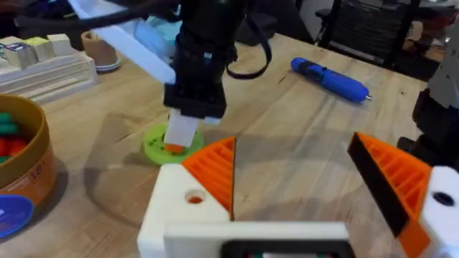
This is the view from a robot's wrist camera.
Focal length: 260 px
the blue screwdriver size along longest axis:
8 inches
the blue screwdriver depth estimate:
24 inches
